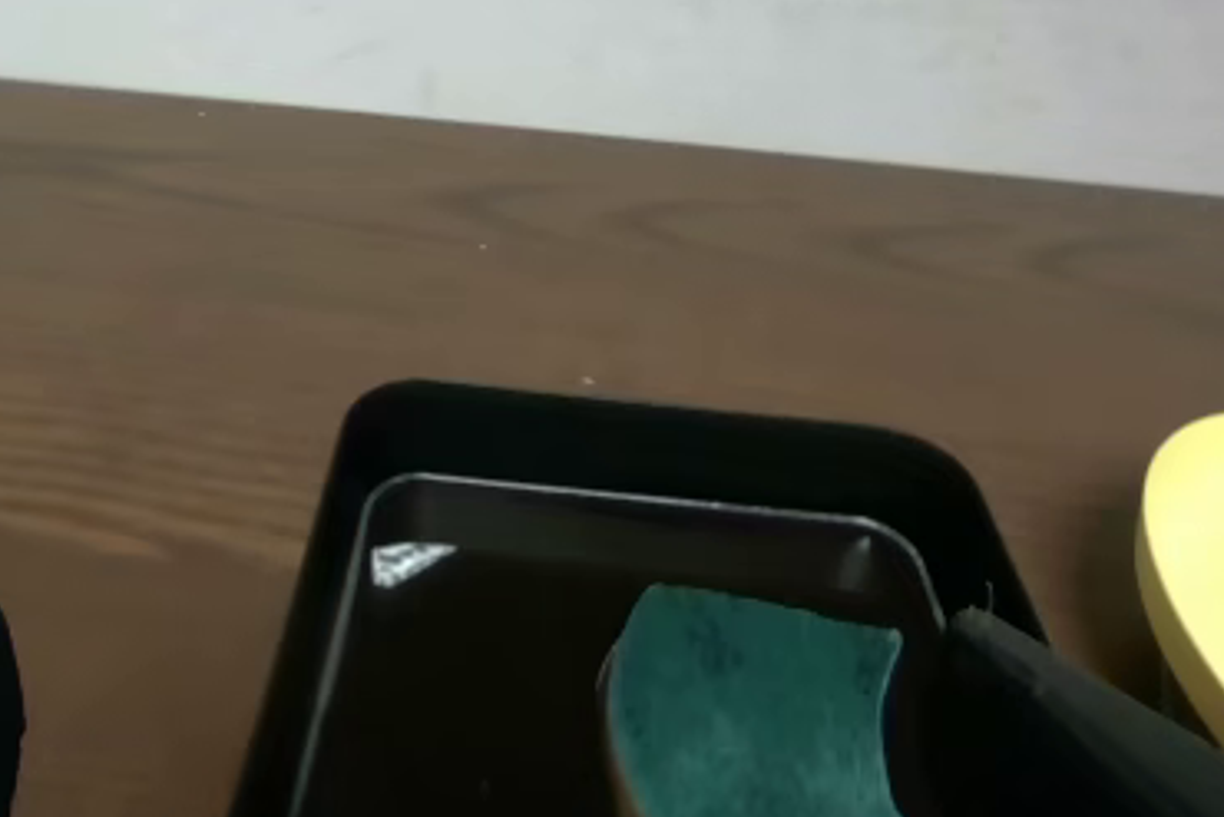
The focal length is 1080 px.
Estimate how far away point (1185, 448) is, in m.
0.334
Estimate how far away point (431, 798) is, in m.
0.258
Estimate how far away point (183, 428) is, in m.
0.373
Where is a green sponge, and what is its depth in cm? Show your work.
Pixel: (742, 679)
Edge pixels: (610, 732), (881, 732)
Size in the image = 881 - 610 = 271 px
Real size ~ 6.5 cm
Distance from the camera = focal length * real size / size in the image = 1080 * 6.5 / 271 = 25.9 cm
